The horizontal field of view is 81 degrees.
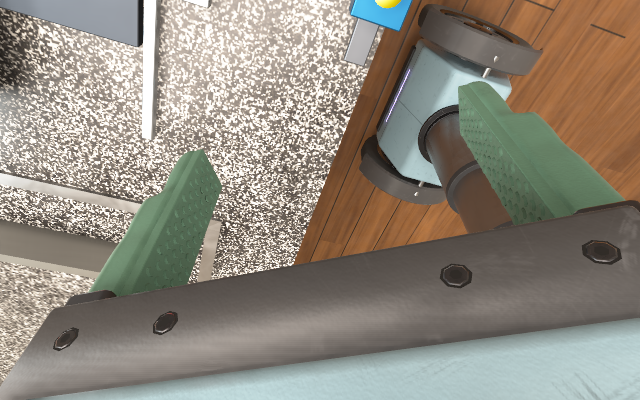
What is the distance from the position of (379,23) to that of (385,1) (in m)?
0.021

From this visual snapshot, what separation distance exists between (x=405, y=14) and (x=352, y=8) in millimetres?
49

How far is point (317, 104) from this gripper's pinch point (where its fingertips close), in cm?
30.6

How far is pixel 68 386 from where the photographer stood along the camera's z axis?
6.2 cm

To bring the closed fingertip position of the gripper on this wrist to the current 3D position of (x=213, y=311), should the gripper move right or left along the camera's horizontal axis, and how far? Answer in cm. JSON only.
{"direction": "left", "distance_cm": 2.2}

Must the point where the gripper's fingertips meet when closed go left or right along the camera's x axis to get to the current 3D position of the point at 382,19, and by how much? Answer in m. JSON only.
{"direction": "right", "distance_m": 0.054}

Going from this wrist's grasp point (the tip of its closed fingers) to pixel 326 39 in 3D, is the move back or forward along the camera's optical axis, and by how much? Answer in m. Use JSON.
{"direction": "forward", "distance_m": 0.247}

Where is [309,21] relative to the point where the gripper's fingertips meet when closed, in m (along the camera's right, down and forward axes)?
(-0.014, -0.160, 0.236)

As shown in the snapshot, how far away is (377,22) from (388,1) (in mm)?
21

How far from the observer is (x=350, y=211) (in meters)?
1.728

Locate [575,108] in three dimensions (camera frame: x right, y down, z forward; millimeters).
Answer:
(960, -344, 1411)

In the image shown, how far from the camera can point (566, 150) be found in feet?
0.306

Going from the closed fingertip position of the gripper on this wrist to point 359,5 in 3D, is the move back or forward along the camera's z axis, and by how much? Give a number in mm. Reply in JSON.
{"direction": "forward", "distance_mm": 186}

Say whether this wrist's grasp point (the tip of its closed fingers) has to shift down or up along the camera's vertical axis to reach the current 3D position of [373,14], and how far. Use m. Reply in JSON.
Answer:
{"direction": "up", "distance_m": 0.145}

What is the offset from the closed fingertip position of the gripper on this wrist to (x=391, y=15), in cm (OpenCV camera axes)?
(6.1, -14.4, 19.1)

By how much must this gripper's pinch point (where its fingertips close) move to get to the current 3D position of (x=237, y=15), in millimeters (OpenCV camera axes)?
(-88, -165, 233)

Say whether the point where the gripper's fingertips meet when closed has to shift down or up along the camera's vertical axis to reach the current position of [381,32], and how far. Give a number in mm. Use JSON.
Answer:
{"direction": "up", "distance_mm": 152}

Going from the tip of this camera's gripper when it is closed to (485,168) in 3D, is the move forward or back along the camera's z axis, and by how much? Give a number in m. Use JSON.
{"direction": "back", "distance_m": 0.029}

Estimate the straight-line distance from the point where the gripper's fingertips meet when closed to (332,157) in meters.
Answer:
0.340

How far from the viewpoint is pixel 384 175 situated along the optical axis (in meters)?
1.216
